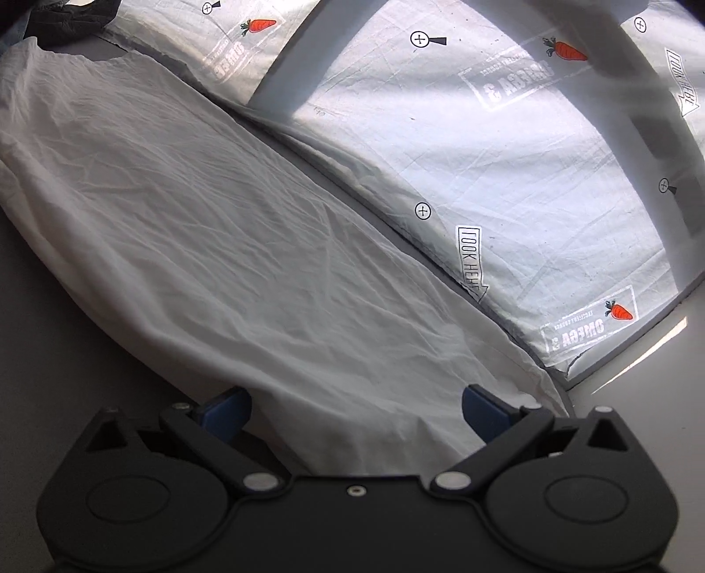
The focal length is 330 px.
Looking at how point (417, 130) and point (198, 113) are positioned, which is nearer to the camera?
point (198, 113)

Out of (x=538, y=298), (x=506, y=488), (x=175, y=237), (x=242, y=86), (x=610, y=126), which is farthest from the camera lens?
(x=538, y=298)

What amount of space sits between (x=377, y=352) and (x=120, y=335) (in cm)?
20.4

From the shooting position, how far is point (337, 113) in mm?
453

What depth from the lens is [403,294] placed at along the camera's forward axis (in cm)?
36.7

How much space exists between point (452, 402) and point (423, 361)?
0.049 meters

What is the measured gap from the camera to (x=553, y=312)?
1.853 ft

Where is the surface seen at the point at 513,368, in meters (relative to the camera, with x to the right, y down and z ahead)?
(0.204, 0.082, 0.392)

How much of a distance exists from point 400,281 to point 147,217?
0.275 meters

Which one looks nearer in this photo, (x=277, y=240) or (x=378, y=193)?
(x=277, y=240)

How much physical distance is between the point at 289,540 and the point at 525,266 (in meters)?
0.604

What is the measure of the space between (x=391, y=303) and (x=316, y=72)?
1.232 ft

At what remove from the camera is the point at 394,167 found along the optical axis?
1.673 feet

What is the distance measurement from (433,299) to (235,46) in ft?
1.778

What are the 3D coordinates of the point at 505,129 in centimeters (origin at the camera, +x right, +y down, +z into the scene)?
(22.3, -26.9, 40.9)

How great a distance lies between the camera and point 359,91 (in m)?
0.413

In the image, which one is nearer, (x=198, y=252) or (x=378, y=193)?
(x=198, y=252)

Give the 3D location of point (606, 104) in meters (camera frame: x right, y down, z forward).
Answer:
(0.384, -0.313, 0.322)

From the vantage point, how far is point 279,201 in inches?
12.54

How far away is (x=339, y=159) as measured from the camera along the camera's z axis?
489 millimetres

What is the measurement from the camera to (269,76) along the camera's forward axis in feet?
1.377

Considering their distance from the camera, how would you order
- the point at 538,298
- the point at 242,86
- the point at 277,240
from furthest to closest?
1. the point at 538,298
2. the point at 242,86
3. the point at 277,240

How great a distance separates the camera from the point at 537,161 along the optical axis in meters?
0.426
